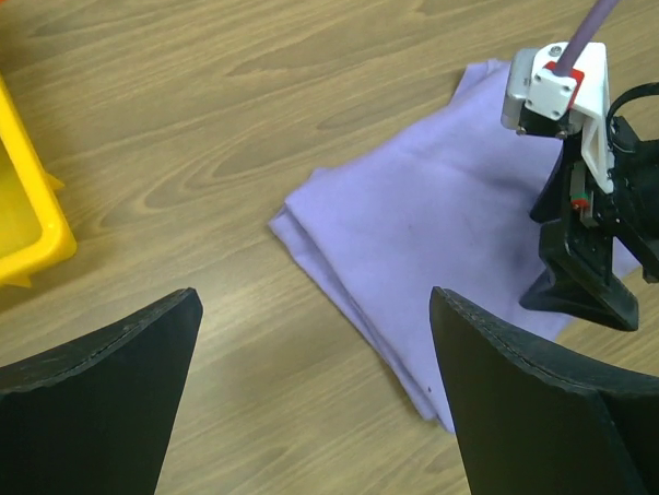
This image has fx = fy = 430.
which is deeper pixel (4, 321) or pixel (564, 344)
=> Pixel (564, 344)
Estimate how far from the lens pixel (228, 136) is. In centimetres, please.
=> 35.0 centimeters
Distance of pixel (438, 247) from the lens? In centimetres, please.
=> 35.7 centimeters
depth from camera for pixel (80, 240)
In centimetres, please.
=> 31.9 centimeters
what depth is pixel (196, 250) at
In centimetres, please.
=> 32.9 centimeters
